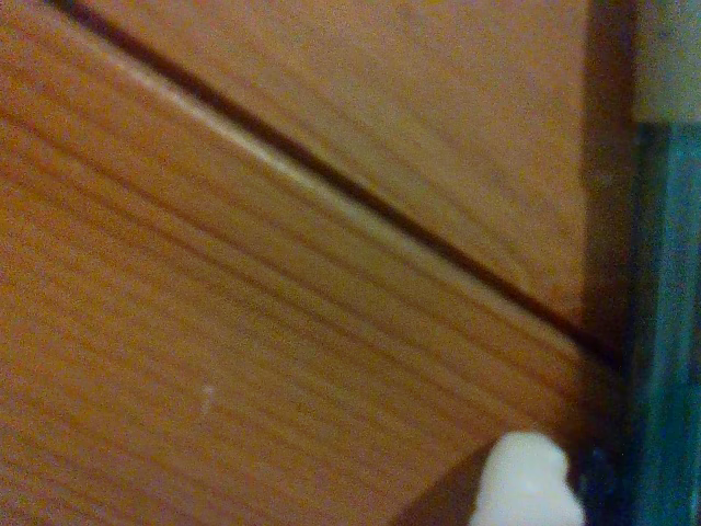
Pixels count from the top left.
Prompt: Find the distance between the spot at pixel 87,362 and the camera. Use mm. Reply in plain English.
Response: Seen from the camera, the spot at pixel 87,362 lies at a depth of 45 mm.

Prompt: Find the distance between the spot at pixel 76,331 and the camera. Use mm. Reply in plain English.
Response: Seen from the camera, the spot at pixel 76,331 lies at a depth of 44 mm.

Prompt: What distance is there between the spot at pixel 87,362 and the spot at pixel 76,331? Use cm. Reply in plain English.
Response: A straight line from the spot at pixel 87,362 to the spot at pixel 76,331 would be 0.6 cm long.

